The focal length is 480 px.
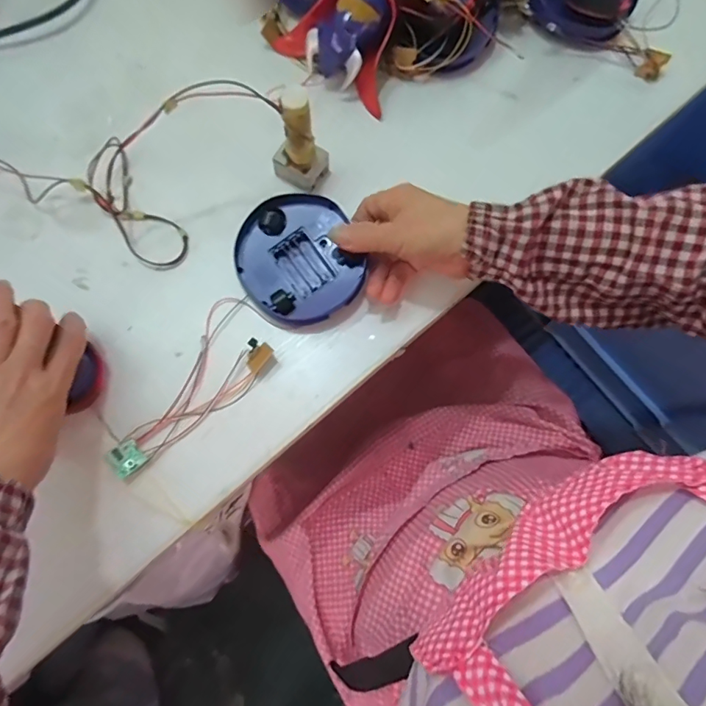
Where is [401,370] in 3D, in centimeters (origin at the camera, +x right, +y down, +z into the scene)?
(6.1, 2.2, 60.1)

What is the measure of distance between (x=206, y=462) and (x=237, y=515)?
21.7 cm

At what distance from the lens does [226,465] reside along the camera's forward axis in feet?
1.247

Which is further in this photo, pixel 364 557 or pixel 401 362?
pixel 401 362

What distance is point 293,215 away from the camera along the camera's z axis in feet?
1.363

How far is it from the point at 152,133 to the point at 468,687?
0.478 meters

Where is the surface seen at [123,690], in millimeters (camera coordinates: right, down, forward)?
(-419, 616, 871)

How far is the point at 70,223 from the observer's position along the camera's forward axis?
0.430 meters

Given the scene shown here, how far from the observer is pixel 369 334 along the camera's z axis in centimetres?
41.6

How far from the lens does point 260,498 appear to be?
57.3cm

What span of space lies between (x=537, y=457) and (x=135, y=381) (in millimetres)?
387

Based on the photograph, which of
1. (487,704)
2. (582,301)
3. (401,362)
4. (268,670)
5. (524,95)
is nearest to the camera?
(487,704)

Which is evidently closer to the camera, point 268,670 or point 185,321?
point 185,321

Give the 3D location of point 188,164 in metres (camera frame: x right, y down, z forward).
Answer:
(-0.156, -0.179, 0.452)

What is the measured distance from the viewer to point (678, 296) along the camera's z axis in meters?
0.321

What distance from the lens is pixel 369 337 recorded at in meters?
0.416

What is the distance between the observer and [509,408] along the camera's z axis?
1.817 ft

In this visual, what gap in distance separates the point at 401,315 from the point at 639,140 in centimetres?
32.7

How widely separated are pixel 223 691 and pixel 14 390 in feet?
3.059

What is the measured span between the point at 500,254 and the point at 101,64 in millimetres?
441

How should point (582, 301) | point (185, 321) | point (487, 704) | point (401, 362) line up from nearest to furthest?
point (487, 704) → point (582, 301) → point (185, 321) → point (401, 362)

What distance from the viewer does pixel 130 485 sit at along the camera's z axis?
1.216 ft

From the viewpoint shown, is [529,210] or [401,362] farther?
[401,362]
